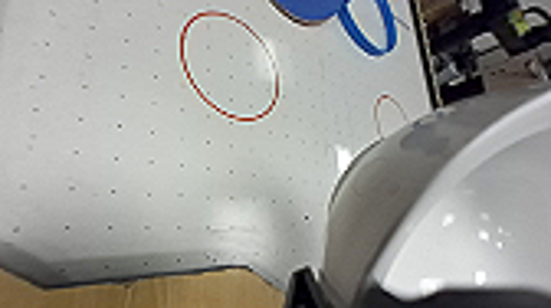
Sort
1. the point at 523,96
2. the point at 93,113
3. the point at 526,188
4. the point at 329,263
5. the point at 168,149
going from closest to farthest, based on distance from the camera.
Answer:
the point at 523,96 < the point at 329,263 < the point at 526,188 < the point at 93,113 < the point at 168,149

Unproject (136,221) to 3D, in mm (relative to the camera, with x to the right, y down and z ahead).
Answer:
(-106, 51, 227)

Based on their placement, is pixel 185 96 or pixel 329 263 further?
pixel 185 96

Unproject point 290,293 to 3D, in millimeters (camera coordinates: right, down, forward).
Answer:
(6, 54, 115)

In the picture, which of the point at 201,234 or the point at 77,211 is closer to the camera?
the point at 77,211

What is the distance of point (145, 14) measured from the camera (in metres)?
0.27

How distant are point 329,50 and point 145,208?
0.37 meters

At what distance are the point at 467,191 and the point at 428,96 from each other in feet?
2.01

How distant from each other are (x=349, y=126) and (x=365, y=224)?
1.235 feet

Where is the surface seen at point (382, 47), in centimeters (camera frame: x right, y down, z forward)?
(21.5, -21.6, 59.9)

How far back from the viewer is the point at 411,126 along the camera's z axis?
0.400 ft

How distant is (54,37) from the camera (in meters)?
0.22

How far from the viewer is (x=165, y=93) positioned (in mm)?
268

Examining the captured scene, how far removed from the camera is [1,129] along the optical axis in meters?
0.19

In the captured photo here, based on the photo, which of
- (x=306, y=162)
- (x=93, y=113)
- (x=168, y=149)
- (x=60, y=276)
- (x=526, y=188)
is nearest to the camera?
(x=526, y=188)

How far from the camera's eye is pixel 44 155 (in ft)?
0.65

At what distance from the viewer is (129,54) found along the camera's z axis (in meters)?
0.26

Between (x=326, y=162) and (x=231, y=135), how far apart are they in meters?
0.15

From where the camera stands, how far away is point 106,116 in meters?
0.23

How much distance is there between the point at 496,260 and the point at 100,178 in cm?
26.5

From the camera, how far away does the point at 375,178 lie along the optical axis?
0.358 feet

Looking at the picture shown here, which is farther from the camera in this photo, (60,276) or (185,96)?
(185,96)

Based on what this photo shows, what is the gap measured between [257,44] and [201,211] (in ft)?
0.71
